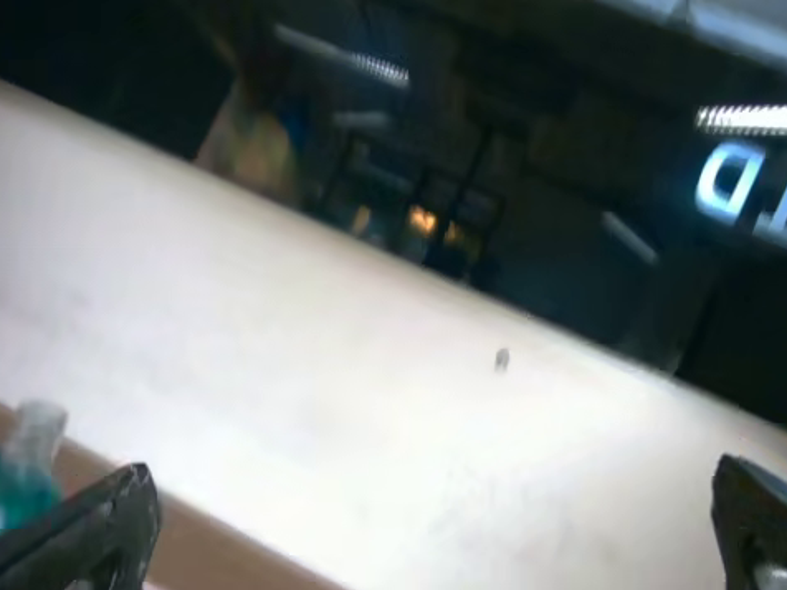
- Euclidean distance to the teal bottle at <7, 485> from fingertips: 36.1cm.
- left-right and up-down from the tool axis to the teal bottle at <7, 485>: Left: 25.9cm, down: 17.6cm.
